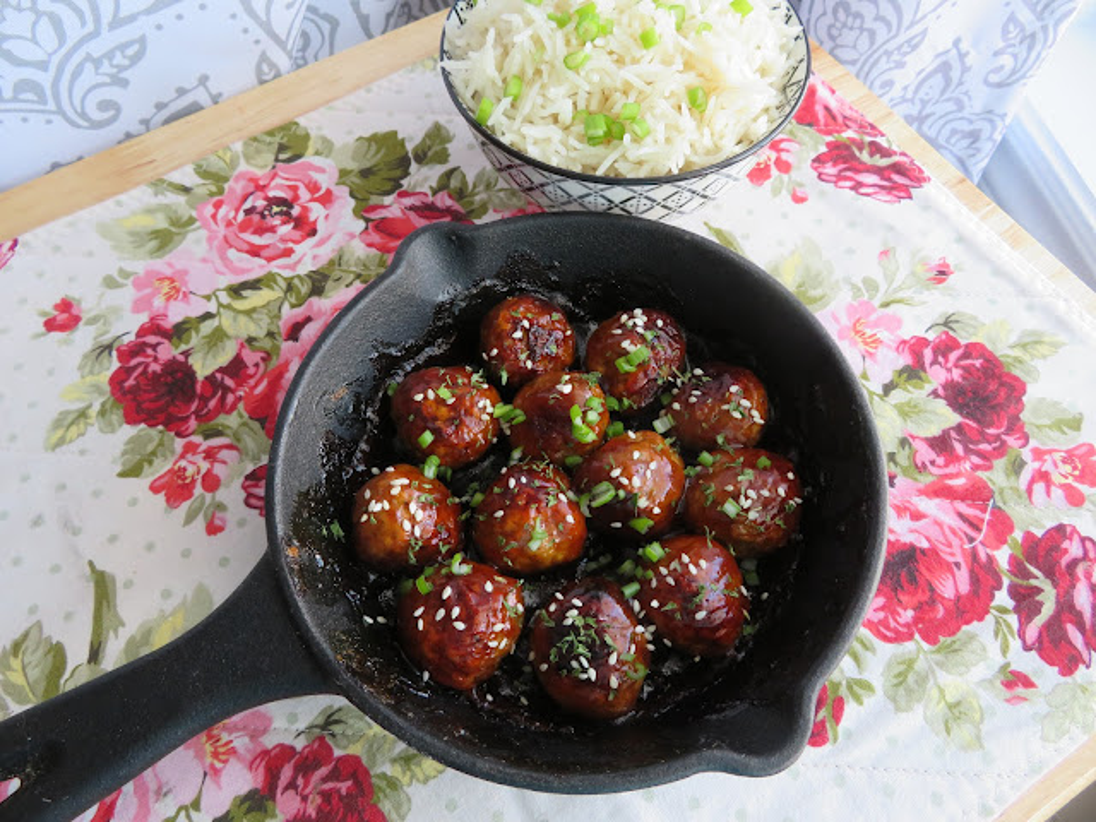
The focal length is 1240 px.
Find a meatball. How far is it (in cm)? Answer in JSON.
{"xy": [589, 649], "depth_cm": 36.2}
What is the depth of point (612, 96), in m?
0.439
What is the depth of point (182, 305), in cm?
46.9
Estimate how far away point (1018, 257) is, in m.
0.485
